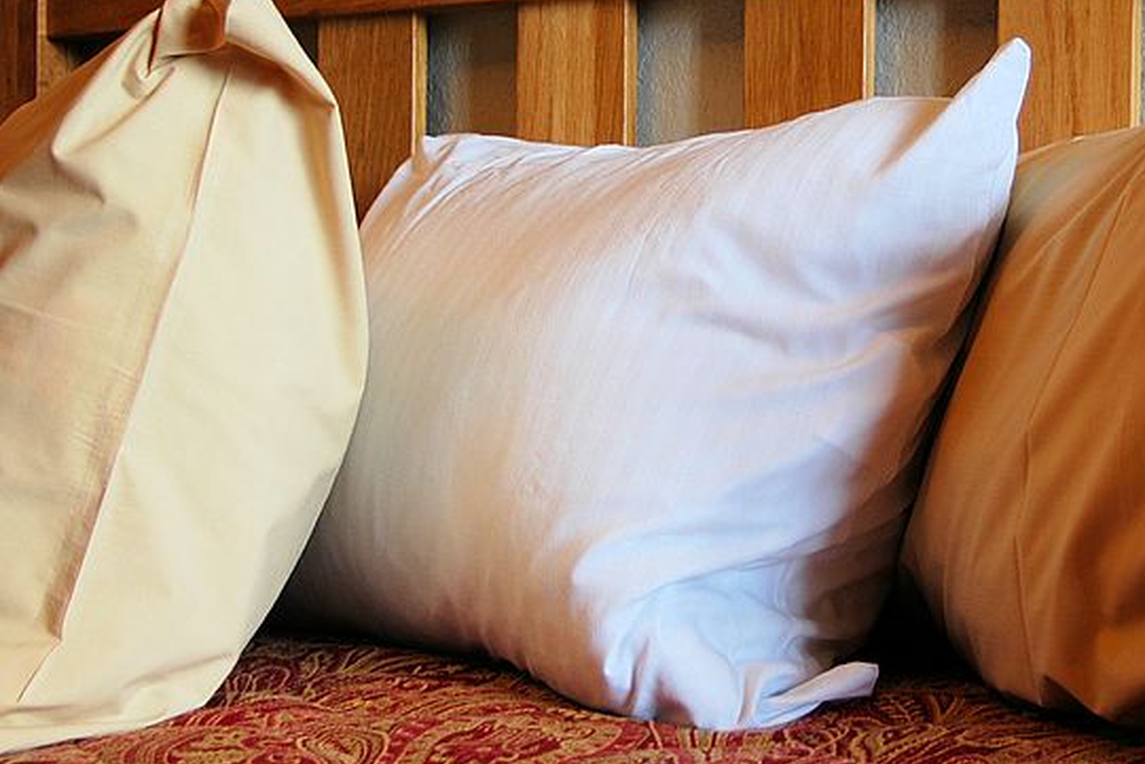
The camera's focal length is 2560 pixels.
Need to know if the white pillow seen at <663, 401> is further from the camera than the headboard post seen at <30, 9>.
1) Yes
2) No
2)
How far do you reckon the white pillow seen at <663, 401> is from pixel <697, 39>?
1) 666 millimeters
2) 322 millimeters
1)
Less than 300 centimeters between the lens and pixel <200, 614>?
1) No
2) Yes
2)
